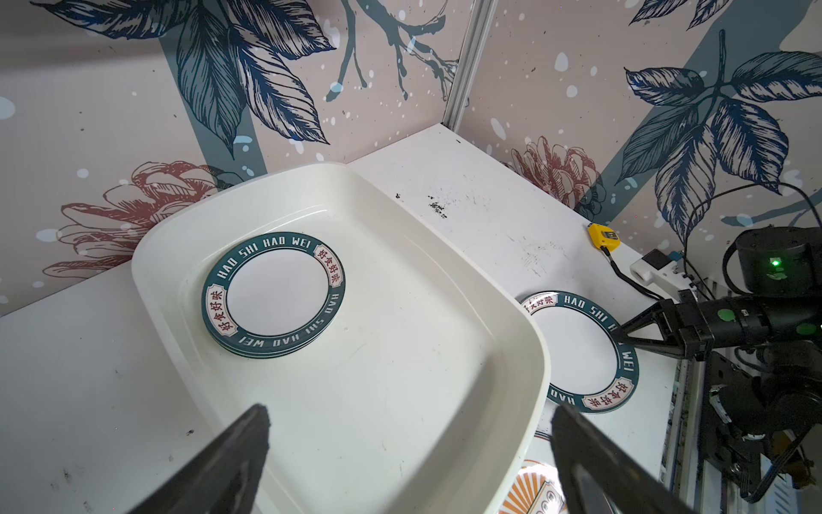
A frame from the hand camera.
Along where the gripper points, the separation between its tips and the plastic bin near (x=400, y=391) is 19.0 cm.
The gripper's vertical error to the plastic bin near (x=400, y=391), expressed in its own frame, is 22.8 cm down.
